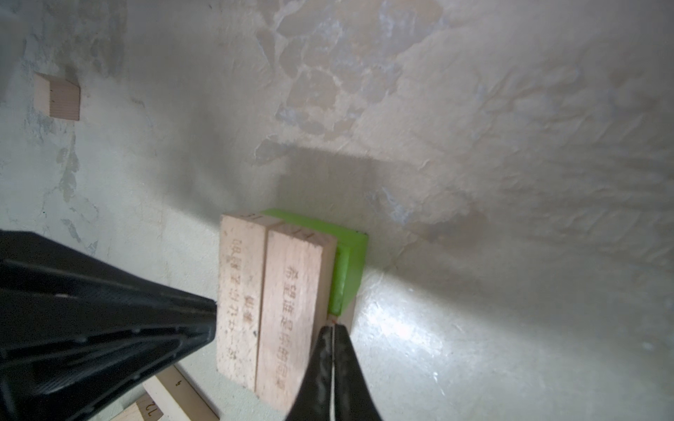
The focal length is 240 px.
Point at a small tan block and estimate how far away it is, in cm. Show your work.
Location: (57, 94)
Edge pixels: (54, 117), (59, 78)
Apparent size = sqrt((59 - 54)^2 + (117 - 78)^2) = 39 px
Actual size ≈ 3.2 cm
Distance = focal length * actual size / apparent size = 240 * 3.2 / 39 = 19.7 cm
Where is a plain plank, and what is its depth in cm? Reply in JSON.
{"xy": [174, 395], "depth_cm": 19.0}
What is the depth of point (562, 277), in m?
0.094
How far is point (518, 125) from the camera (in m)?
0.094
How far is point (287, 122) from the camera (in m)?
0.135
